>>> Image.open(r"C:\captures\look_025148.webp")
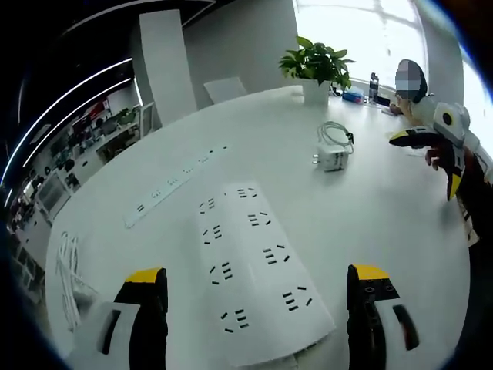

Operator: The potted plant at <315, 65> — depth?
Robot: 49.6 cm.
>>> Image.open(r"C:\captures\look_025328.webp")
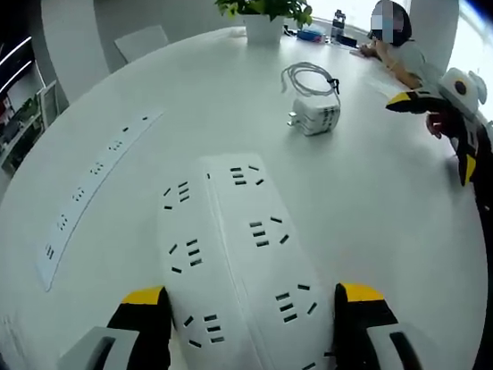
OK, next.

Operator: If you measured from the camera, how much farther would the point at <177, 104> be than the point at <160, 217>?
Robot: 14.2 cm.
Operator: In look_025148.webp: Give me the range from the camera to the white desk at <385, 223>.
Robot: 16.6 cm.
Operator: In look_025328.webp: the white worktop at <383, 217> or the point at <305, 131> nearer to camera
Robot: The white worktop at <383, 217>.
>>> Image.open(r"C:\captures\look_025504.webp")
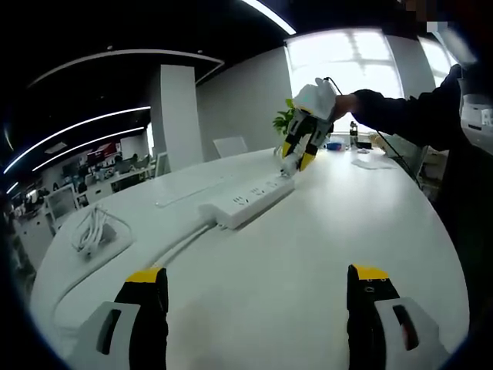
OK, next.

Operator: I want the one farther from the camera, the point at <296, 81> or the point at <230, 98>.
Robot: The point at <230, 98>.
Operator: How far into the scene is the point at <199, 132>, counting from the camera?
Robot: 264.1 cm.
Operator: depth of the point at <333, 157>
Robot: 76.9 cm.
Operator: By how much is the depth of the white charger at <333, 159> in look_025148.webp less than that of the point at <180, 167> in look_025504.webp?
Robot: 226.8 cm.
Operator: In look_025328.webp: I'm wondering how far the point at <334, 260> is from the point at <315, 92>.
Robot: 27.1 cm.
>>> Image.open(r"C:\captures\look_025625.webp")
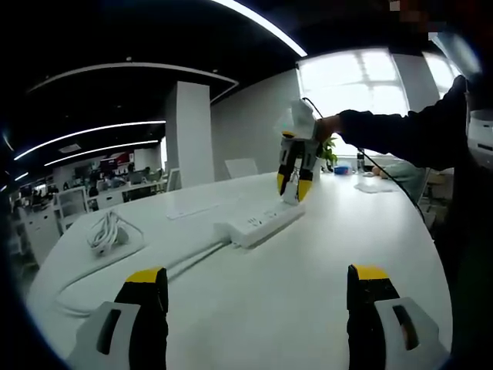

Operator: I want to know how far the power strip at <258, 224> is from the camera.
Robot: 27.6 cm.
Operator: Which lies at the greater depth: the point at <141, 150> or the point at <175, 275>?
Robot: The point at <141, 150>.
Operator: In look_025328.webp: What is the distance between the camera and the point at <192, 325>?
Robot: 7.3 cm.
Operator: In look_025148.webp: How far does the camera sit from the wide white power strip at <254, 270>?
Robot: 12.8 cm.
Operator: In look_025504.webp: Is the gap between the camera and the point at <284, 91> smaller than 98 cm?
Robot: Nope.
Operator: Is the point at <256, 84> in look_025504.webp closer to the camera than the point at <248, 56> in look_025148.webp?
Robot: Nope.
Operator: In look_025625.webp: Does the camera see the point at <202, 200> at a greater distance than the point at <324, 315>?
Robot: Yep.
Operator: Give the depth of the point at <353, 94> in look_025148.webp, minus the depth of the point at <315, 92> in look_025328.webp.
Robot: 43.2 cm.
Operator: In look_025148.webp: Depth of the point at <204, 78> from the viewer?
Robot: 258.1 cm.
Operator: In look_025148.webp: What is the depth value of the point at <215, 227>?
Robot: 16.8 cm.
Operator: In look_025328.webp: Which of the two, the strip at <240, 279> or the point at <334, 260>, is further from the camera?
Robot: The point at <334, 260>.
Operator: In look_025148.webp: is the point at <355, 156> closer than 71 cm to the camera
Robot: Yep.
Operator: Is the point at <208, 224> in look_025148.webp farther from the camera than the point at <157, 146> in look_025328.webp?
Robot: Nope.
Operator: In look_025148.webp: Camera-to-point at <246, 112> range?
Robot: 61.1 cm.
